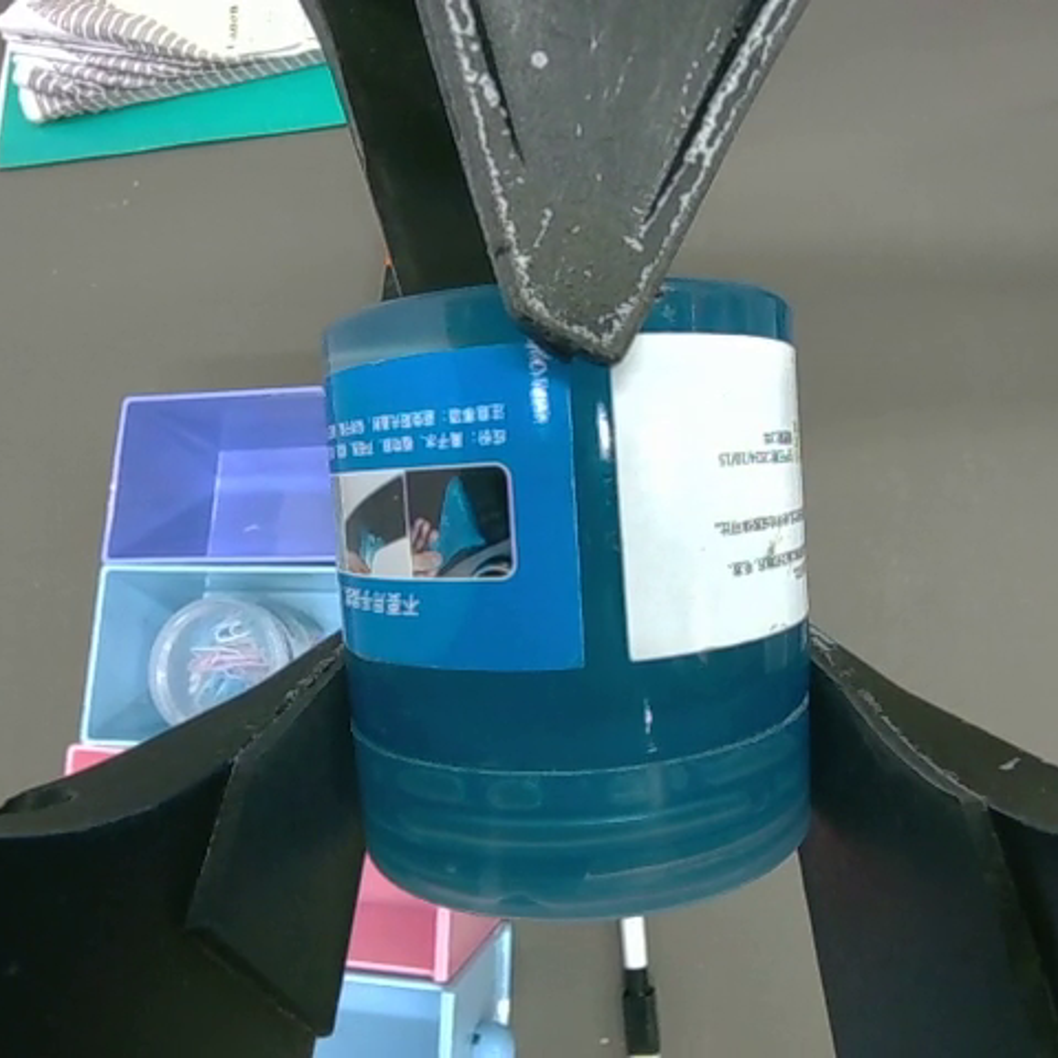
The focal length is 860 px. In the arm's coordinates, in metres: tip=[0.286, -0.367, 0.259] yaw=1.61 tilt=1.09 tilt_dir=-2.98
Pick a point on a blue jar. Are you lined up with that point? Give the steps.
Blue jar: pixel (576, 594)
Spot straight below the gripper: (581, 641)
Gap right in the image: about 0.013 m
Gap up in the image: about 0.001 m
Image right, in the arm's axes = (cos(yaw), sin(yaw)) = (cos(1.61), sin(1.61)) = (-0.039, 0.999)
Image up, in the arm's axes = (-sin(yaw), cos(yaw)) = (-0.999, -0.039)
Move = gap right * image right + gap up * image up = 0.013 * (-0.039, 0.999) + 0.001 * (-0.999, -0.039) = (-0.002, 0.013) m
New position = tip + move = (0.286, -0.367) + (-0.002, 0.013) = (0.284, -0.354) m
Length of the move = sqrt((-0.002)^2 + 0.013^2) = 0.013 m
Lined up (within 0.02 m)? 0.013 < 0.02, so yes
